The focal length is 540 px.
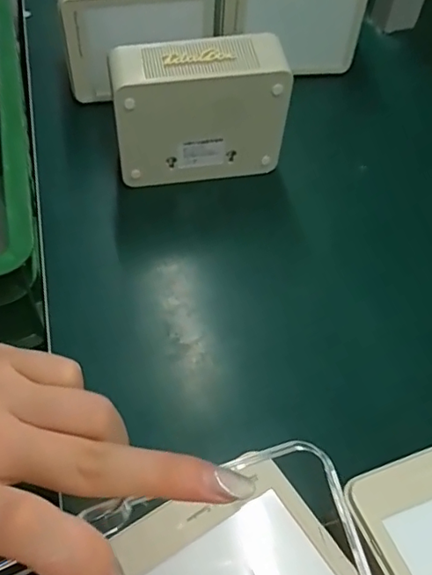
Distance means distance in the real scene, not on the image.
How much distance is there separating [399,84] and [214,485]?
0.536 meters

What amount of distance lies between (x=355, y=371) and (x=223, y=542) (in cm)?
41.3

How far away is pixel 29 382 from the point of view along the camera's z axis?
192 millimetres

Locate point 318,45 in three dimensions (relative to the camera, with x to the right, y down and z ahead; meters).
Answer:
(0.099, -0.237, 0.558)

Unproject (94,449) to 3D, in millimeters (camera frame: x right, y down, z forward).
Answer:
(-41, 55, 178)

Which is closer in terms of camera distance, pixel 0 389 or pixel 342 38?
pixel 0 389

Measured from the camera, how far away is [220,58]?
1.368 ft

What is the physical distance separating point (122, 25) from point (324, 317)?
1.212 feet

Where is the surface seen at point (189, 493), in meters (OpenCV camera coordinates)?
(-0.009, 0.067, 0.173)

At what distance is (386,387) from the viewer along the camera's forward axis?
2.097 ft

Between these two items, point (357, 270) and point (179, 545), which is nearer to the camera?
point (179, 545)

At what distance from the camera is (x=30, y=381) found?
193 millimetres

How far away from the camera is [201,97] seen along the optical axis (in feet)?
1.381

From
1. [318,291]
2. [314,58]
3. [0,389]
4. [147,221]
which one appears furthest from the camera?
[318,291]

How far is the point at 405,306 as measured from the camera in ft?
2.059

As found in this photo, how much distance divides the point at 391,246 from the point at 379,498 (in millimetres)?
383

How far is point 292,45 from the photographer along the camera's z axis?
0.554 meters

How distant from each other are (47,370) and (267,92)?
311 mm

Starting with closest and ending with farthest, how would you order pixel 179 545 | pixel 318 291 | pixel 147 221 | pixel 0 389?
pixel 0 389 < pixel 179 545 < pixel 147 221 < pixel 318 291

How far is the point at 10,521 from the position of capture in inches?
5.78

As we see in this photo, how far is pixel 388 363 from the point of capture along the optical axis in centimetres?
63.8

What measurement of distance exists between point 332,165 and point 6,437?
46.5 cm
